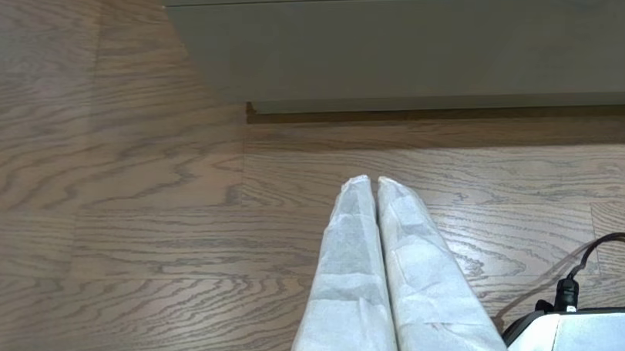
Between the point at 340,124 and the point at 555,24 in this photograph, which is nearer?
the point at 555,24

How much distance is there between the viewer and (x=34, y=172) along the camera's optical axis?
990 millimetres

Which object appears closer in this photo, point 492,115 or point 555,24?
point 555,24

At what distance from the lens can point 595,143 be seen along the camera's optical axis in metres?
0.928

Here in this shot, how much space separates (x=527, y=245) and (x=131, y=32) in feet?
2.926

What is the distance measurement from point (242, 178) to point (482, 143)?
1.495 ft

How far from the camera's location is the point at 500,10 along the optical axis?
653mm

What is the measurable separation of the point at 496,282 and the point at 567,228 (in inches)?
6.46

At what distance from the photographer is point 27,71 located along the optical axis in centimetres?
107.1

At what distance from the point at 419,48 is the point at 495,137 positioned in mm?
302

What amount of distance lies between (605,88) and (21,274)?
1090 mm

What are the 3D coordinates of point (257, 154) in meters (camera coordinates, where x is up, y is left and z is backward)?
(0.039, 0.103, -0.964)

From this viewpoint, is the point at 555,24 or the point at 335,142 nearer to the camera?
the point at 555,24

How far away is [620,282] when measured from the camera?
83.9cm

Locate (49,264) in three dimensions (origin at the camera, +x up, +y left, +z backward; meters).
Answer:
(-0.164, 0.480, -0.922)

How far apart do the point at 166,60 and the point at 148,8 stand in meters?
0.133

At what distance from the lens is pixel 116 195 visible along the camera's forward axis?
0.960 m

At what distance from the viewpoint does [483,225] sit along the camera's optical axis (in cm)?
89.0

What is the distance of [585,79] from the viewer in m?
0.824

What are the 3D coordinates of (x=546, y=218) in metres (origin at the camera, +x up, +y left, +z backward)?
(-0.077, -0.422, -0.886)

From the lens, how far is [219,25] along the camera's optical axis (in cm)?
68.8
